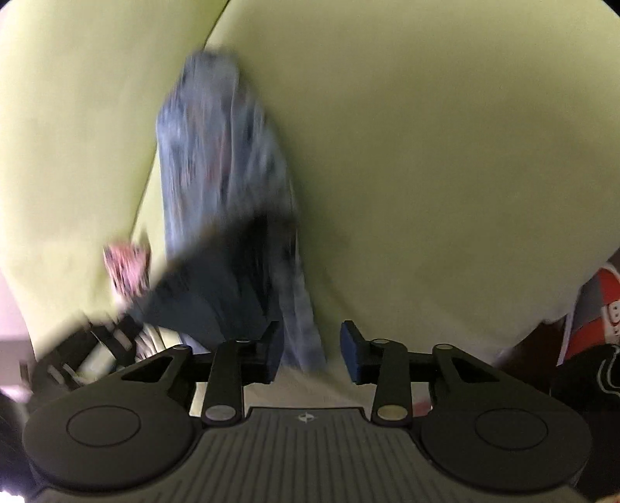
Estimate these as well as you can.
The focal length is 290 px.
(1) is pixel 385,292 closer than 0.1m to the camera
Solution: No
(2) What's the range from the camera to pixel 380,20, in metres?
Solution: 0.182
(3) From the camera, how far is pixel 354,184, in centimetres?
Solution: 21.2
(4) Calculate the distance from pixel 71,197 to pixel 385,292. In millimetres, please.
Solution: 698
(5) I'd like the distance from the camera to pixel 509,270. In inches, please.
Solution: 5.5
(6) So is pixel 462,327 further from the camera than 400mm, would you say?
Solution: No
